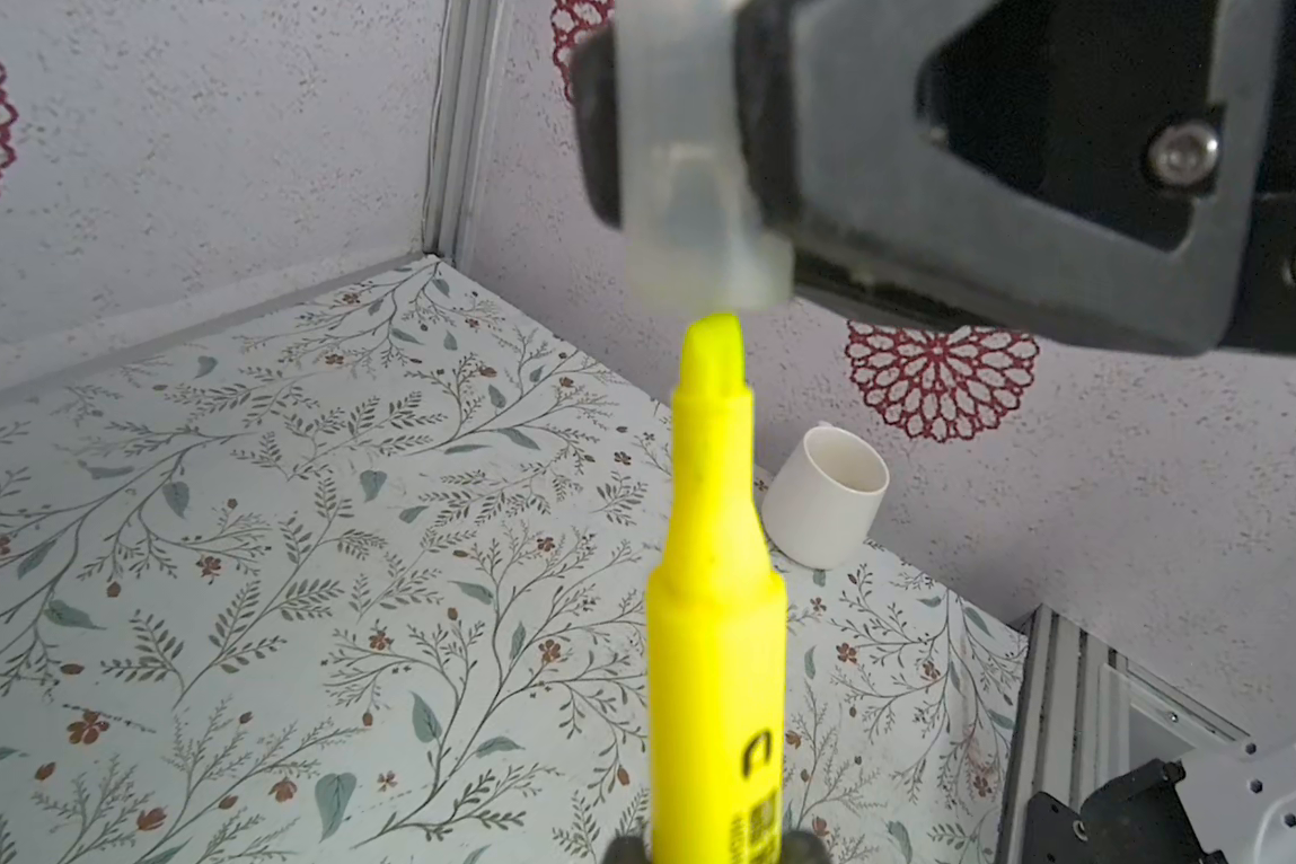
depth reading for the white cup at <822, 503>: 24.7 in
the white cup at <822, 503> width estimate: 3.5 in
